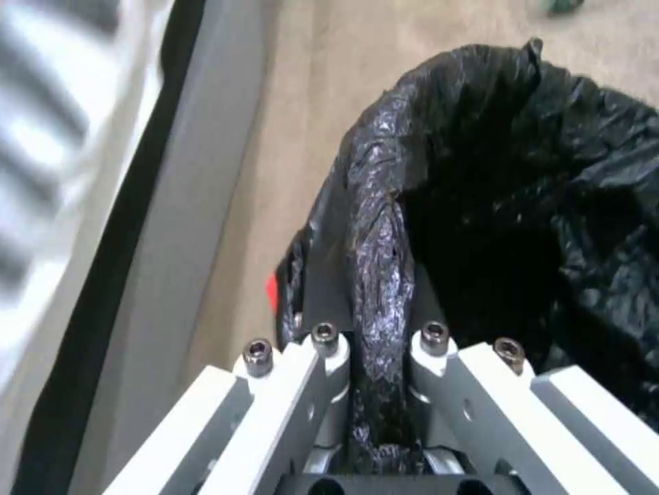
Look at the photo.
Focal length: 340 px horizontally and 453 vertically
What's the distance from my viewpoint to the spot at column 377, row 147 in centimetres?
12.5 cm.
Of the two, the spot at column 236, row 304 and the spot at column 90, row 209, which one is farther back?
The spot at column 236, row 304.
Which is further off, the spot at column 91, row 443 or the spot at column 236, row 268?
The spot at column 236, row 268.
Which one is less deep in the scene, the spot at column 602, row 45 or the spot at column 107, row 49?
The spot at column 107, row 49.
